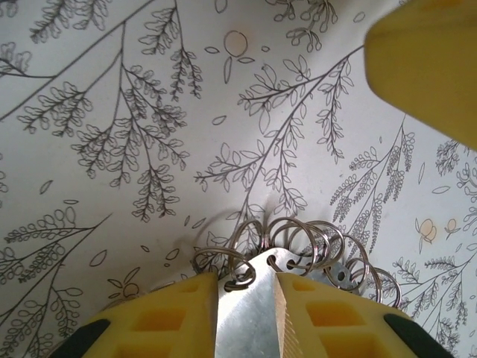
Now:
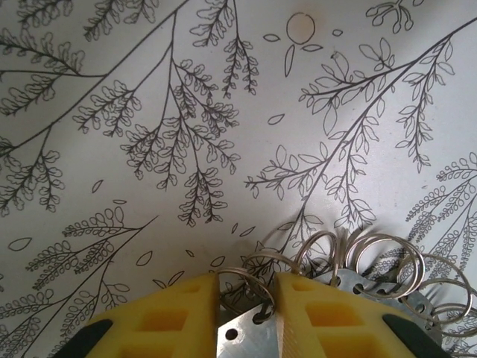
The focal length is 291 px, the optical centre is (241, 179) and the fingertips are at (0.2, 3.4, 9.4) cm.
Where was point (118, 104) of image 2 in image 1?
[68, 105]
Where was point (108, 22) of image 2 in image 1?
[56, 26]
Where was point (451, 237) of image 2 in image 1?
[364, 216]
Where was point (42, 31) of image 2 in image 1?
out of view
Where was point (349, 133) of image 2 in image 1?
[280, 131]
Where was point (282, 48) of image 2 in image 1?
[221, 59]
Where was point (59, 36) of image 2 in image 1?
[2, 36]
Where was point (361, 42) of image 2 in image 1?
[284, 58]
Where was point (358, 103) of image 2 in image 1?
[285, 107]
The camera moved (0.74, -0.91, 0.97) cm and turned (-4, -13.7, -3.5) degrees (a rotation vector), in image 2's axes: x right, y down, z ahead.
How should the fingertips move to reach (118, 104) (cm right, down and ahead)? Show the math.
Match in image 1: (68, 105)
Lens distortion: small
With the camera's turn undone = (68, 105) rotated by (4, 13.7, 3.5) degrees = (154, 84)
Parallax in x = 154 - 118 = 36 px
Pixels from centre = 154 - 241 = -87 px
Depth = (focal length * move right - pixels from centre * move ahead) / parallax = (291 * 0.74 - (-87) * 0.97) / 36 = (215.34 - (-84.39)) / 36 = 299.73 / 36 = 8.3 cm
Right of the camera = (x - centre x) * depth / focal length = (118 - 241) * 8.3 / 291 = -3.5 cm
Down from the camera = (y - centre y) * depth / focal length = (104 - 179) * 8.3 / 291 = -2.1 cm
Offset = (right, down, depth) - fingertips = (-3.5, -2.1, 8.3) - (0.2, 3.4, 9.4) = (-3.7, -5.5, -1.1) cm
Would closing now pinch that exact spot? no
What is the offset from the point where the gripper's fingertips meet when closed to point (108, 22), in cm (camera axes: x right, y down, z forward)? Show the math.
Match in image 1: (56, 26)
Lens distortion: small
With the camera's turn undone = (56, 26) rotated by (4, 13.7, 3.5) degrees = (146, 9)
Parallax in x = 146 - 108 = 38 px
Pixels from centre = 146 - 241 = -95 px
Depth = (focal length * move right - pixels from centre * move ahead) / parallax = (291 * 0.74 - (-95) * 0.97) / 38 = (215.34 - (-92.15)) / 38 = 307.49 / 38 = 8.1 cm
Right of the camera = (x - centre x) * depth / focal length = (108 - 241) * 8.1 / 291 = -3.7 cm
Down from the camera = (y - centre y) * depth / focal length = (22 - 179) * 8.1 / 291 = -4.4 cm
Offset = (right, down, depth) - fingertips = (-3.7, -4.4, 8.1) - (0.2, 3.4, 9.4) = (-3.9, -7.8, -1.3) cm
Would closing now pinch that exact spot? no
